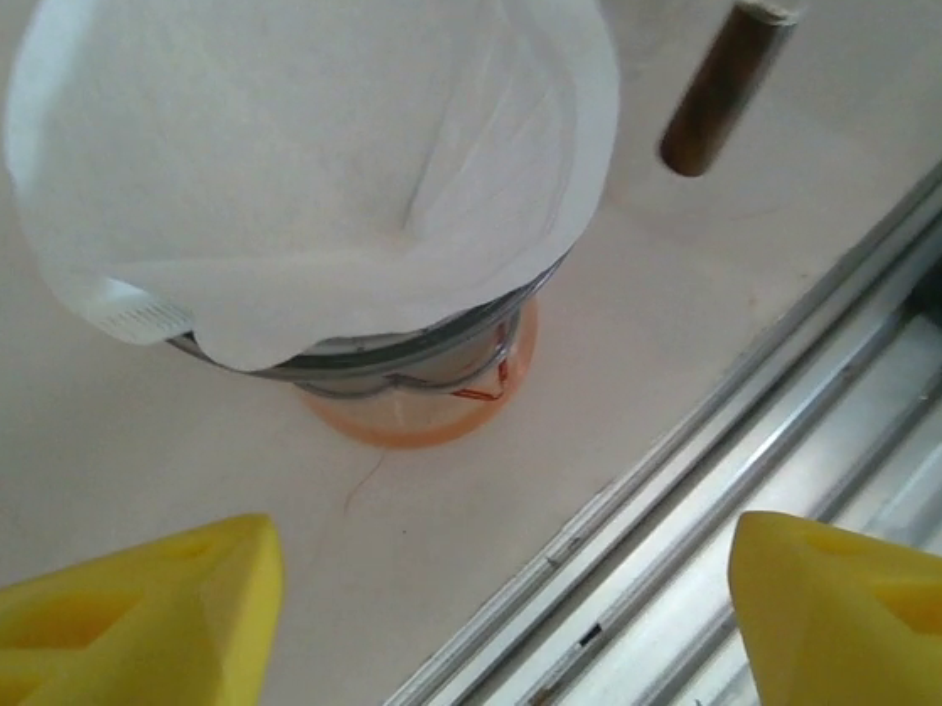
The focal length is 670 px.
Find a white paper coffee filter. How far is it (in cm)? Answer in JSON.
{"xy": [309, 117], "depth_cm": 15.1}
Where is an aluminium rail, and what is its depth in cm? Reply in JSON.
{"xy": [764, 403], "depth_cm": 28.0}
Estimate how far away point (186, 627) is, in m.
0.069
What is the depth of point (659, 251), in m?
0.298
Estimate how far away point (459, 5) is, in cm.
13.8
